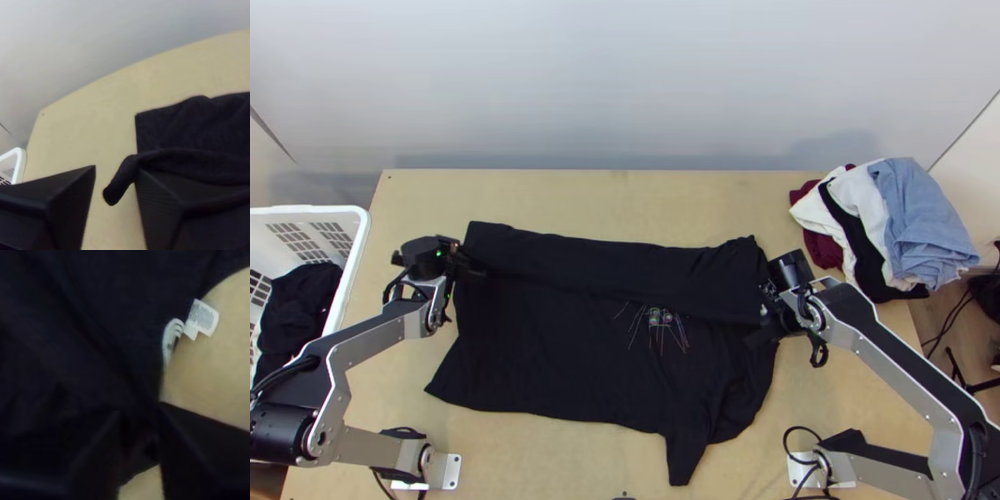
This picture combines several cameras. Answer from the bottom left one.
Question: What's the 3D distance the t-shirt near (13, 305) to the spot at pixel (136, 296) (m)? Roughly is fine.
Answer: About 0.06m

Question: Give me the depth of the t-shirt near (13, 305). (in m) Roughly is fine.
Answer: About 0.14m

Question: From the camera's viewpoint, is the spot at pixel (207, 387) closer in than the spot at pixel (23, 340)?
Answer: No

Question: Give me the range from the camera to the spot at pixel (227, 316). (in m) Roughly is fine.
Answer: About 0.17m

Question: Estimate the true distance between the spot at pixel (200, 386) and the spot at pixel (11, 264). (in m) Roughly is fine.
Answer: About 0.12m

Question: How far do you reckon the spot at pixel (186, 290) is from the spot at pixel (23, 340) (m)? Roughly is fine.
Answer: About 0.09m

